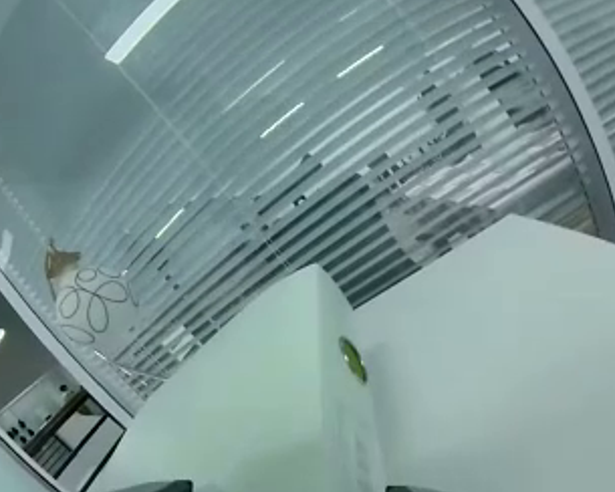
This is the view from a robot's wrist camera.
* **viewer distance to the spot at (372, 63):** 42 cm
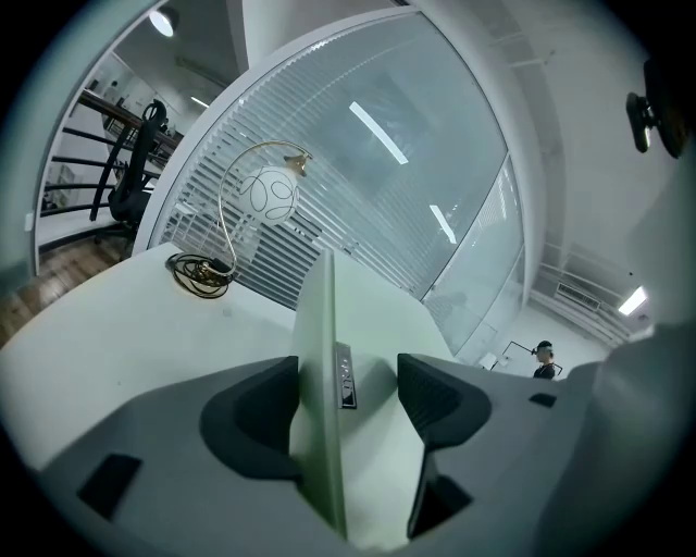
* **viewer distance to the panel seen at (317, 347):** 8 cm
